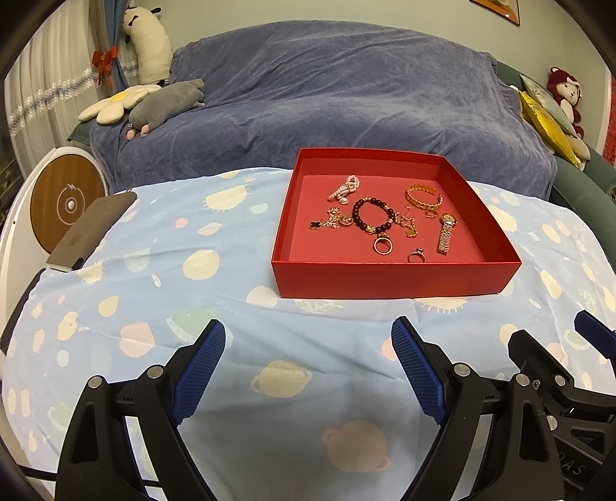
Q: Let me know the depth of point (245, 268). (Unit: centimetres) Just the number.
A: 24.6
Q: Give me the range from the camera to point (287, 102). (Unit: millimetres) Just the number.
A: 832
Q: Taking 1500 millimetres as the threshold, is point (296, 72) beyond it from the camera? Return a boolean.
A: False
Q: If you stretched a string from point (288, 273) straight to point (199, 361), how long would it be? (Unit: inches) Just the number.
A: 4.7
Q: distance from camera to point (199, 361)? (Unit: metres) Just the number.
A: 0.078
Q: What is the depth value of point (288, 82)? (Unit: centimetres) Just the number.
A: 91.0
